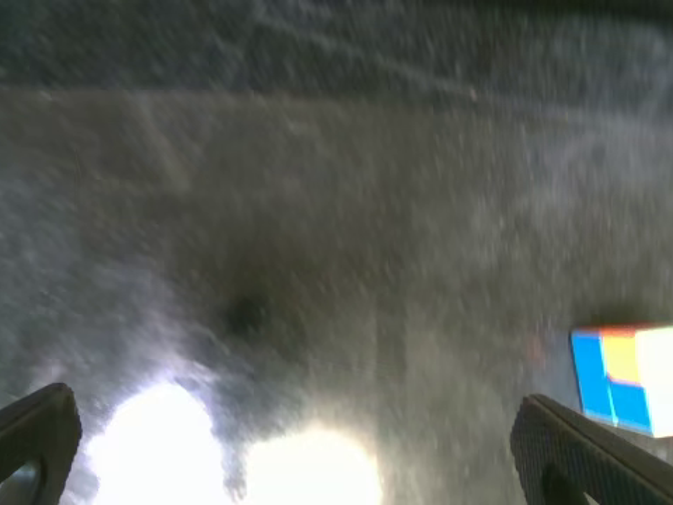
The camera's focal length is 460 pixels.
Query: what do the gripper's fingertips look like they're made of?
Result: they look like dark, ridged rubber or plastic.
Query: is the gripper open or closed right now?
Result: it's open
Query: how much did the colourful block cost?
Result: i can't tell its price from a photo.
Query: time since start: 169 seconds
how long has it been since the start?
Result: it's been 169 seconds since the start.
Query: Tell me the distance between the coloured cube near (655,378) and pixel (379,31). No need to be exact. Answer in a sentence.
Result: They're about 0.26 m apart.
